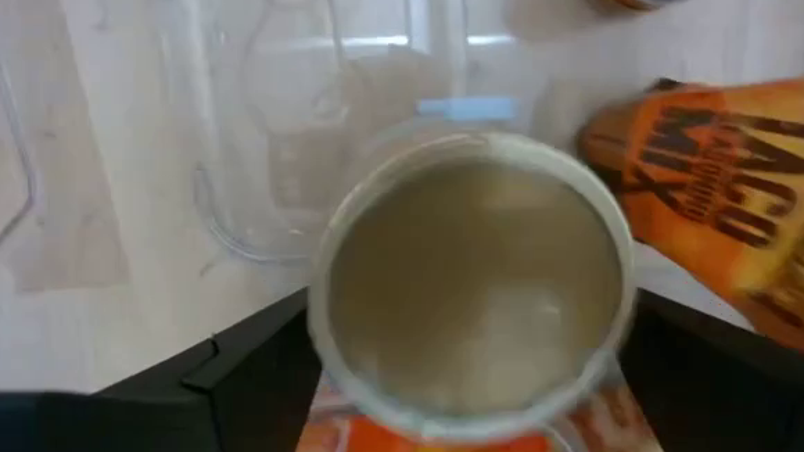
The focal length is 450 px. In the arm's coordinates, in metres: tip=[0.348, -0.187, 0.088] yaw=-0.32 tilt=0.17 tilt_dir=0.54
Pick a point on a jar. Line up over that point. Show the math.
Jar: pixel (470, 297)
Spot straight below the gripper: (466, 298)
Offset right in the image ≈ -0.004 m
Offset up in the image ≈ 0.009 m
Image right, in the arm's axes = (cos(yaw), sin(yaw)) = (cos(-0.32), sin(-0.32)) = (0.949, -0.315)
Image up, in the arm's axes = (-sin(yaw), cos(yaw)) = (0.315, 0.949)
Move = offset right × image right + offset up × image up = -0.004 × (0.949, -0.315) + 0.009 × (0.315, 0.949) = (-0.001, 0.010) m
New position = tip + move = (0.348, -0.187) + (-0.001, 0.010) = (0.347, -0.177) m
Length of the move = √((-0.001)² + 0.010²) = 0.010 m
Lined up before moving (within 0.02 m)? 0.010 < 0.02, so yes
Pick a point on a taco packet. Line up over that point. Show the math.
Taco packet: pixel (754, 179)
Spot straight below the gripper: (466, 298)
Offset right in the image ≈ 0.075 m
Offset up in the image ≈ 0.028 m
Image right, in the arm's axes = (cos(yaw), sin(yaw)) = (cos(-0.32), sin(-0.32)) = (0.949, -0.315)
Image up, in the arm's axes = (-sin(yaw), cos(yaw)) = (0.315, 0.949)
Move = offset right × image right + offset up × image up = 0.075 × (0.949, -0.315) + 0.028 × (0.315, 0.949) = (0.080, 0.003) m
New position = tip + move = (0.348, -0.187) + (0.080, 0.003) = (0.428, -0.184) m
Length of the move = √(0.080² + 0.003²) = 0.080 m
Lined up before moving (within 0.02 m)? 0.080 ≥ 0.02, so no
